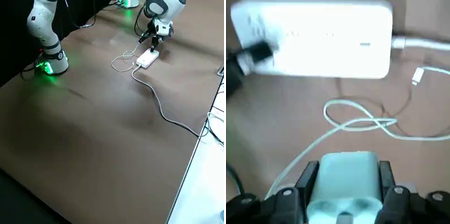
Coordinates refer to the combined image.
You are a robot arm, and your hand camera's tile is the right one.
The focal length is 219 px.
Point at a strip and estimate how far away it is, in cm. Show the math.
Pixel: (313, 36)
Opposite edges: (237, 35), (391, 39)
Size in pixels = √((391 - 237)² + (39 - 35)²) = 154 px
Physical size ≈ 18.3 cm
Depth = focal length · physical size / size in pixels = 219 · 18.3 / 154 = 26.0 cm
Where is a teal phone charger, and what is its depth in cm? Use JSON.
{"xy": [346, 179], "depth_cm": 12.6}
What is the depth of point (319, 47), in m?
0.258
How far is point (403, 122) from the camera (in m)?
0.360
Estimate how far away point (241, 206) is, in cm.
9.6
